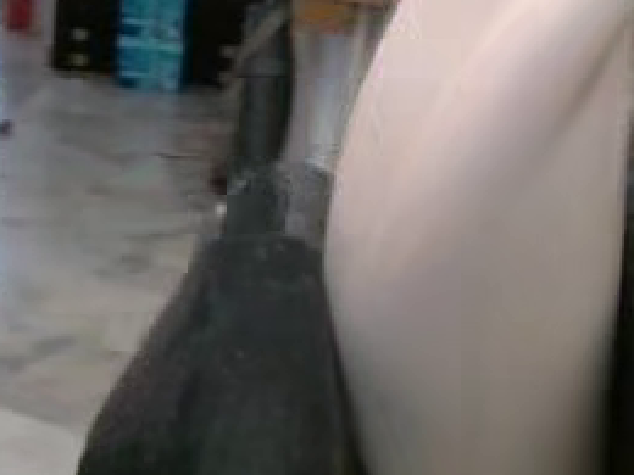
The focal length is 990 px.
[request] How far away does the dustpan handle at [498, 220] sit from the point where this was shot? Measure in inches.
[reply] 2.4
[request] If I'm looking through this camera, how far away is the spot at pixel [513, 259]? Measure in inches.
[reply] 2.4
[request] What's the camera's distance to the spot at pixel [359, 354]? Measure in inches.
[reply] 2.6
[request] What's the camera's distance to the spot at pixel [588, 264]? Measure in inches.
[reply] 2.5
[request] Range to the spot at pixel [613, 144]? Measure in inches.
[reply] 2.4
